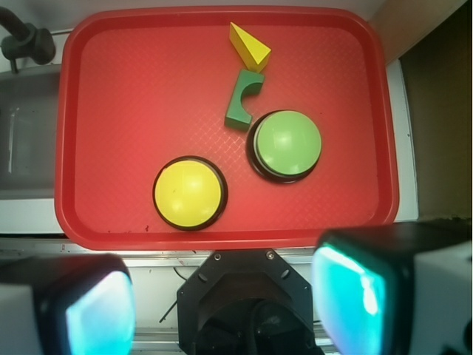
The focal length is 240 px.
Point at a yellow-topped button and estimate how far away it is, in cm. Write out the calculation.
Position in the image: (190, 192)
Opposite edges: (153, 193), (227, 193)
Apparent size = 227 - 153 = 74 px
Actual size ≈ 8.0 cm
Distance = focal length * actual size / apparent size = 240 * 8.0 / 74 = 25.9 cm
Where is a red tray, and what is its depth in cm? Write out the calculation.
Position in the image: (134, 97)
Opposite edges: (58, 130), (392, 124)
Apparent size = sqrt((392 - 58)^2 + (130 - 124)^2) = 334 px
Actual size ≈ 41.2 cm
Distance = focal length * actual size / apparent size = 240 * 41.2 / 334 = 29.6 cm
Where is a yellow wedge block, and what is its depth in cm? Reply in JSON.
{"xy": [249, 48], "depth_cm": 27.3}
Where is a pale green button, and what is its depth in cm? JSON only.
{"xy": [286, 145], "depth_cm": 26.7}
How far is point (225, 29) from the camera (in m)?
0.314
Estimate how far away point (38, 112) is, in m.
0.301
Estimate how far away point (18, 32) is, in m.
0.263
